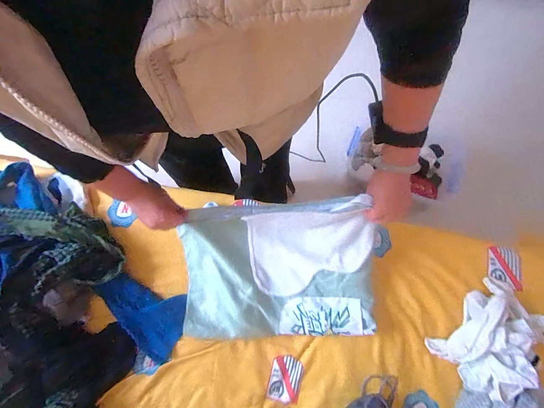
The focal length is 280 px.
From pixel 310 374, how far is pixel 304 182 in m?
0.704

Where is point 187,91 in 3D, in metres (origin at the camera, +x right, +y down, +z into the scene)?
(-0.058, -0.077, 0.191)

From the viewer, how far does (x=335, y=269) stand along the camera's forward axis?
1.902ft

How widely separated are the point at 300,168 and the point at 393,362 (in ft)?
2.456

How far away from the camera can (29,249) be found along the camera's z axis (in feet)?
1.821

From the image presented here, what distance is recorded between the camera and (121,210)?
2.177 feet

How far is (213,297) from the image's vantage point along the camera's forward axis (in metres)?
0.602

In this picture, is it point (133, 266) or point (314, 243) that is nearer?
point (314, 243)

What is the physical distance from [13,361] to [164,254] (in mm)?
323

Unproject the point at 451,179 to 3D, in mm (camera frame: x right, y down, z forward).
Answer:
(620, -85, 964)

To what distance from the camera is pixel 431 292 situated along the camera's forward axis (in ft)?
1.999

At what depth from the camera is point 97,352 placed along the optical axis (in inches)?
23.04

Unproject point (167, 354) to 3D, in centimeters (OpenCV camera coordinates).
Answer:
(-22.7, 32.7, 60.6)

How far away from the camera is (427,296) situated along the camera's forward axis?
0.608 meters

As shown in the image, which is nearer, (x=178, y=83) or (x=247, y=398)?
(x=178, y=83)

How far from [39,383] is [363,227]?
0.704 metres

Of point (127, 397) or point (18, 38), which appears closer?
point (18, 38)

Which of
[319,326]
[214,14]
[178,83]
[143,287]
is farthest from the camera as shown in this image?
[143,287]

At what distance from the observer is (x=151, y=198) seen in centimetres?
48.4

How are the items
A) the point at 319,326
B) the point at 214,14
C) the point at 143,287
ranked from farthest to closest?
the point at 143,287 > the point at 319,326 > the point at 214,14

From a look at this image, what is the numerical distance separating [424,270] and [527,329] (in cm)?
19.2

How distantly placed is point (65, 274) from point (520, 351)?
876 millimetres

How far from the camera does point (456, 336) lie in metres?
0.552
